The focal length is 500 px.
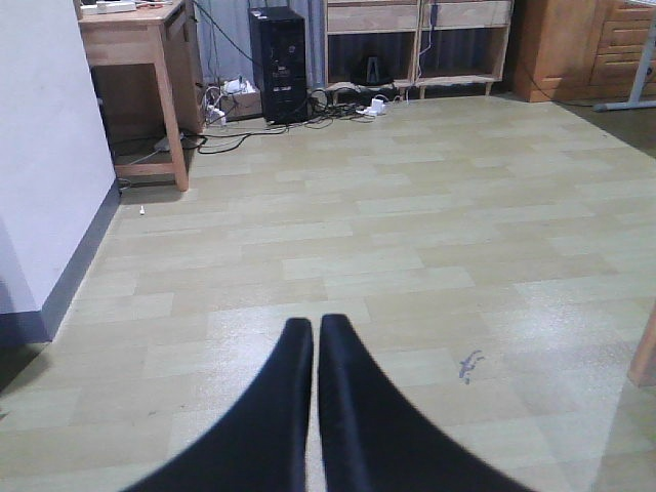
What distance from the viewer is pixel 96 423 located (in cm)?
119.6

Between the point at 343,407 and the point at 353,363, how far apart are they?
0.047 ft

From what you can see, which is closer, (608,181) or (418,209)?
(418,209)

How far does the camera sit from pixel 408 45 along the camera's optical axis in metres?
3.298

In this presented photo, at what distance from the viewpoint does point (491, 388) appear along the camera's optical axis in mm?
1245

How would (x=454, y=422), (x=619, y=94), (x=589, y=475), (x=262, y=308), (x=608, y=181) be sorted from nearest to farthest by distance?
(x=589, y=475) → (x=454, y=422) → (x=262, y=308) → (x=608, y=181) → (x=619, y=94)

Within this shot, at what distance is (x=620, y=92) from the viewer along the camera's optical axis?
10.705ft

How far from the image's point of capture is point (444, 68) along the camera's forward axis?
3.607 meters

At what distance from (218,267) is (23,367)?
0.634 m

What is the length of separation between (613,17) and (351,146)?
1.794 metres

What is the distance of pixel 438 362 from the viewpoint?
52.25 inches

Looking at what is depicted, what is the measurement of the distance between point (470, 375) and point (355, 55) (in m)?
2.660

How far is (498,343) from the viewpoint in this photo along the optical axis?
1.378 m

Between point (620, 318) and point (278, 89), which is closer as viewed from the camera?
point (620, 318)

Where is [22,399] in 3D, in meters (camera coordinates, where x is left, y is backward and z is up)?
(0.731, -1.264, -0.428)

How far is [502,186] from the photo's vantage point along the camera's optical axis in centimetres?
222.8

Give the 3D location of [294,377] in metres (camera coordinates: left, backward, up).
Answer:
(0.004, -0.087, -0.026)

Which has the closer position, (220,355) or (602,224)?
(220,355)

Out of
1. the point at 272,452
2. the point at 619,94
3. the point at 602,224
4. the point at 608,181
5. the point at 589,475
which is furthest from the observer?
the point at 619,94

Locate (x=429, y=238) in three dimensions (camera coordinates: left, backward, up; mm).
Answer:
(-416, -1867, -44)

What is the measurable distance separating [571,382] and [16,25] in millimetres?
1708

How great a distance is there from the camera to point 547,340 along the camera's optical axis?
1384mm

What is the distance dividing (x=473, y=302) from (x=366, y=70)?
2.155 m
